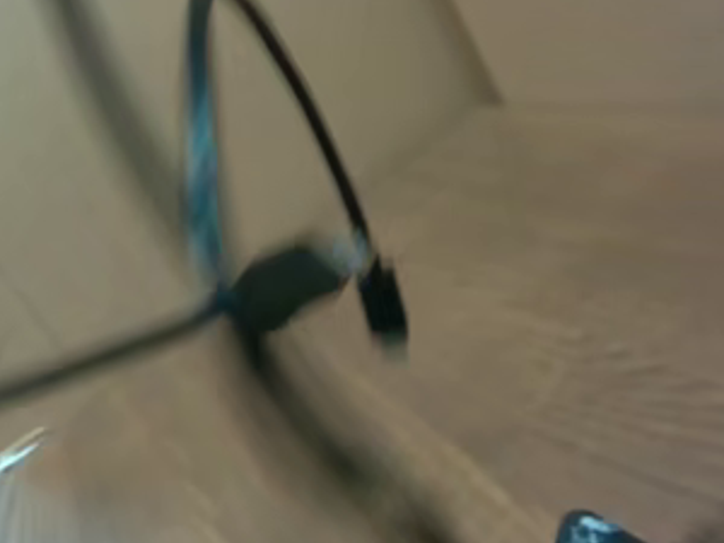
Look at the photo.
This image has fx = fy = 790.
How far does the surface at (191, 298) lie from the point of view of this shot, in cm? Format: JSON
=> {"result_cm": 94.7}
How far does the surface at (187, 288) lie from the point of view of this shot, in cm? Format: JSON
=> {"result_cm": 94.2}
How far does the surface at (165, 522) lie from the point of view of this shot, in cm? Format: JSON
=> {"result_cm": 62.8}
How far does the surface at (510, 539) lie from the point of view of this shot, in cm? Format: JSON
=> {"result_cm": 45.9}
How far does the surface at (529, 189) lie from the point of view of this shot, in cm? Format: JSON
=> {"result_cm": 78.6}
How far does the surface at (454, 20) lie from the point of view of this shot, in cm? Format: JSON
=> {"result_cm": 97.4}
